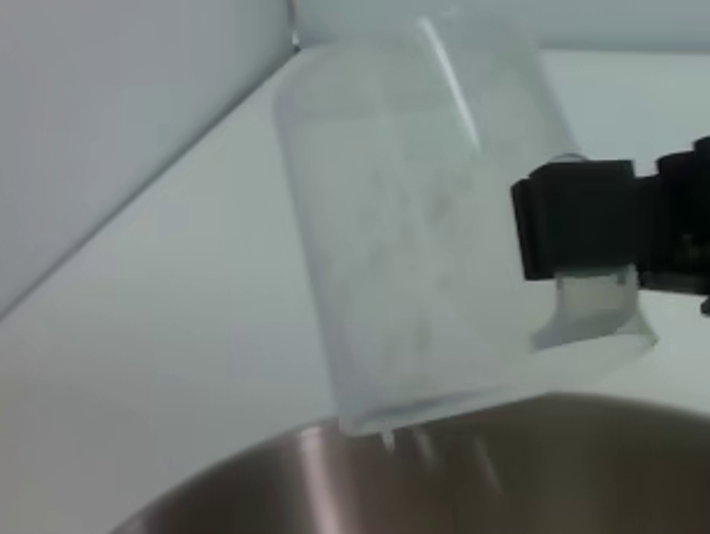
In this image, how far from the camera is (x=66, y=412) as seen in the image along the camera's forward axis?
1.811 feet

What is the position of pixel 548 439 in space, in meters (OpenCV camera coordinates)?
(0.050, 0.045, 0.371)

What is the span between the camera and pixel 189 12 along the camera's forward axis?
747mm

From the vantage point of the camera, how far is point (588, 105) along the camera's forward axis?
0.750 meters

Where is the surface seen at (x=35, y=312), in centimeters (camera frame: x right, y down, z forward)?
(-14.0, 2.0, 62.4)

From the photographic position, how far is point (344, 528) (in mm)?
372

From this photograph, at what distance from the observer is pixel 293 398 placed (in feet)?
1.783

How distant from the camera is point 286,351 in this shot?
57.3 centimetres

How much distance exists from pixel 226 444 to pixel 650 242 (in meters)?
0.239

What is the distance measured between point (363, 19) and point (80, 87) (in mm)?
266

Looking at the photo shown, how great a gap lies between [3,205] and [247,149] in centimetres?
17.1

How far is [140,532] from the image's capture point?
343 mm

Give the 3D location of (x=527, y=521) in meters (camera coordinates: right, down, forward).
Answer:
(0.045, 0.067, 0.375)

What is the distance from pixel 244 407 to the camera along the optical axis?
54.2 cm

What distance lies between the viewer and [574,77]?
78.7cm
